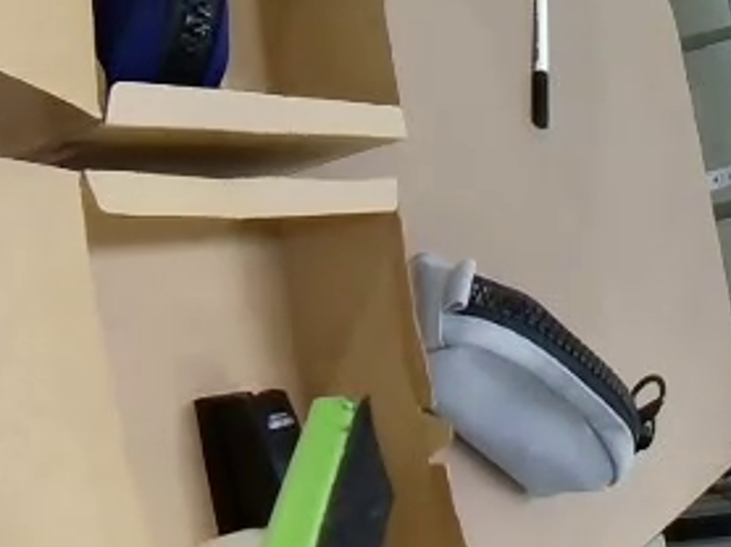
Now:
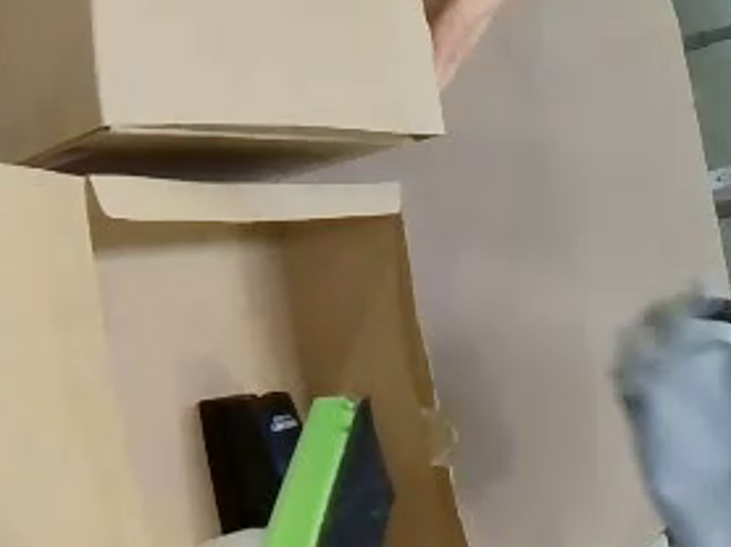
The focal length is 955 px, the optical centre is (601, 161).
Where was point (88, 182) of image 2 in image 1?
[83, 177]
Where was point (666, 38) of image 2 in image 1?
[664, 38]
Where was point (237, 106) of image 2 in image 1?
[235, 102]
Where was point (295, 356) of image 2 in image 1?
[292, 354]
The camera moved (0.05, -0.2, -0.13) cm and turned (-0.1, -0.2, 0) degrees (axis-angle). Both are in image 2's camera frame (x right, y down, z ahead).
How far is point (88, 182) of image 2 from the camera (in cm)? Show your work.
Match in image 1: (83, 177)
Lens distortion: too large to triangulate
Depth by eye ≈ 27.8 cm
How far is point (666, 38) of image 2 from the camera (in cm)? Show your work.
Match in image 1: (664, 38)
Lens distortion: small
Without the rotation = (664, 38) rotated by (0.1, 0.2, 0) degrees = (667, 36)
Parallax in y = 36 − 38 = -2 px, too small to triangulate
Depth by eye ≈ 116.2 cm
